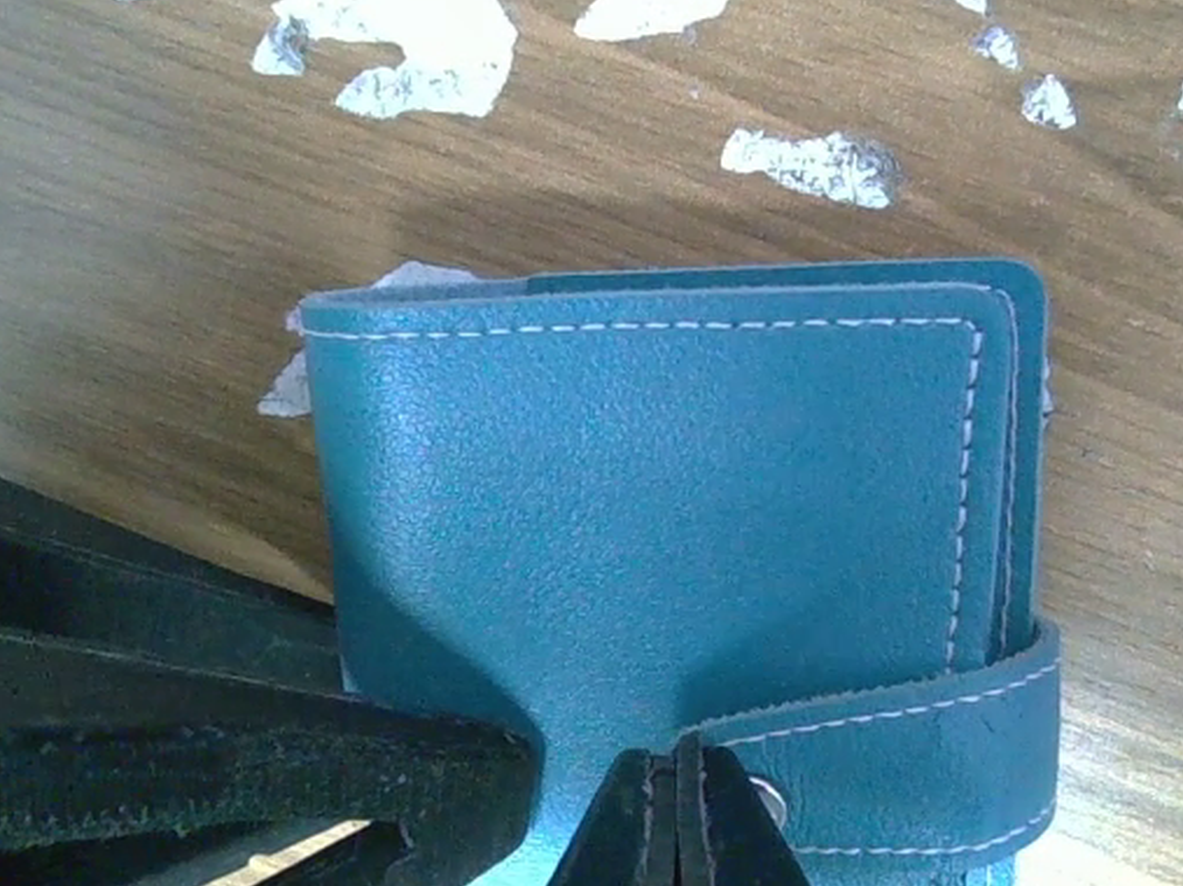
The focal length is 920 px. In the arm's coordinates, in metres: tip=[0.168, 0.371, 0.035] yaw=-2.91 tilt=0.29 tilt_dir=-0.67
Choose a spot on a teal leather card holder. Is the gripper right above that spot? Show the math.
Teal leather card holder: at (647, 507)
Where the gripper would land: (712, 693)
Error right in the picture ≈ -0.004 m
Error up in the picture ≈ 0.031 m
Picture right, in the arm's axes = (cos(yaw), sin(yaw)) = (cos(-2.91), sin(-2.91)) = (-0.973, -0.230)
Picture up, in the arm's axes = (-sin(yaw), cos(yaw)) = (0.230, -0.973)
Move = error right × picture right + error up × picture up = -0.004 × (-0.973, -0.230) + 0.031 × (0.230, -0.973) = (0.011, -0.029) m
Target = tip + move = (0.168, 0.371) + (0.011, -0.029) = (0.179, 0.342) m
Distance to move = √(0.011² + (-0.029)²) = 0.031 m
Lined up (within 0.02 m)? 0.031 ≥ 0.02, so no
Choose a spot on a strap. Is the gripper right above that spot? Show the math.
Strap: at (932, 770)
Where the gripper would land: (712, 693)
Error right in the picture ≈ 0.026 m
Error up in the picture ≈ 0.004 m
Picture right, in the arm's axes = (cos(yaw), sin(yaw)) = (cos(-2.91), sin(-2.91)) = (-0.973, -0.230)
Picture up, in the arm's axes = (-sin(yaw), cos(yaw)) = (0.230, -0.973)
Move = error right × picture right + error up × picture up = 0.026 × (-0.973, -0.230) + 0.004 × (0.230, -0.973) = (-0.024, -0.010) m
Target = tip + move = (0.168, 0.371) + (-0.024, -0.010) = (0.144, 0.361) m
Distance to move = √((-0.024)² + (-0.010)²) = 0.026 m
Lined up (within 0.02 m)? 0.026 ≥ 0.02, so no
